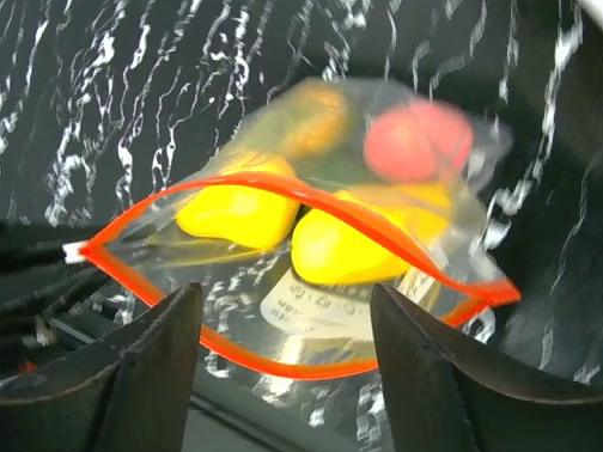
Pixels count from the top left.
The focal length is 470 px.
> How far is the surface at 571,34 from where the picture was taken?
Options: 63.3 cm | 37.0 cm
37.0 cm
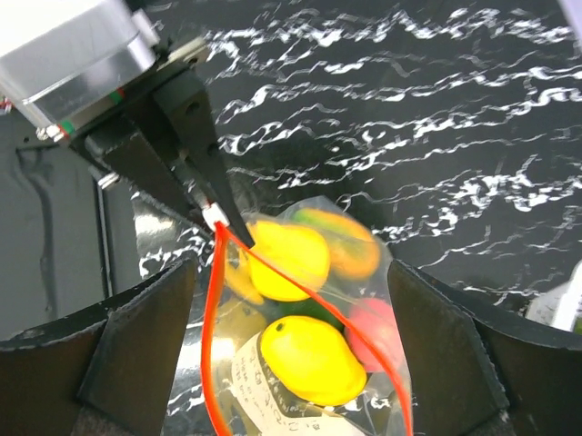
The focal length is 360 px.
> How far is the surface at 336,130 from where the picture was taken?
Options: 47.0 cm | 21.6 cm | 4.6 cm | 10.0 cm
47.0 cm
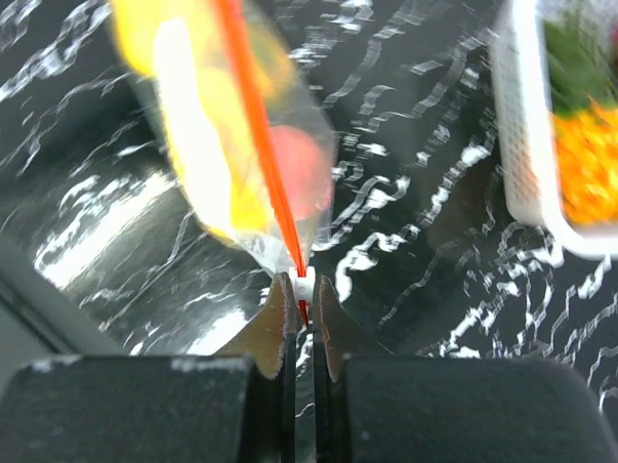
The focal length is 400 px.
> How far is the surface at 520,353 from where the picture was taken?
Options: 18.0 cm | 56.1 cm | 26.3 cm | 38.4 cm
38.4 cm
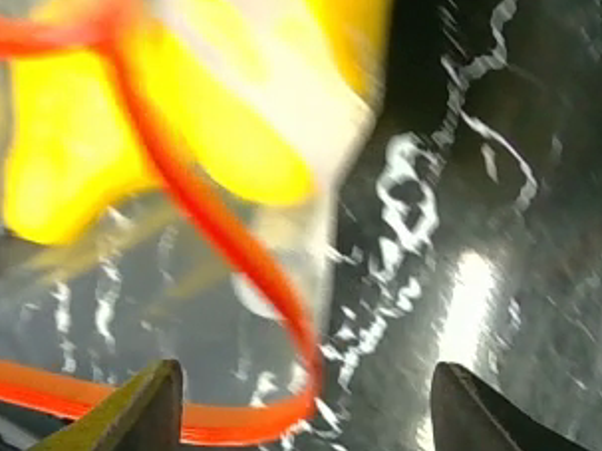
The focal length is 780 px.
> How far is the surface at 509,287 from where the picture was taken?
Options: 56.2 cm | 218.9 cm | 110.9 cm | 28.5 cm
28.5 cm
